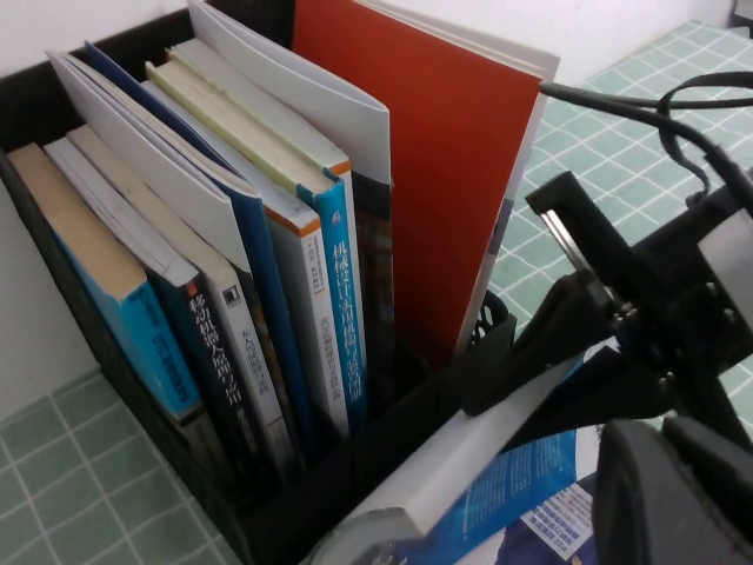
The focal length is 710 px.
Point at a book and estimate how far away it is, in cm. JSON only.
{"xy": [113, 277], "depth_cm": 39.1}
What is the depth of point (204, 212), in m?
0.371
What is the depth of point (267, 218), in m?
0.384
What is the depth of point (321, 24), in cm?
52.8
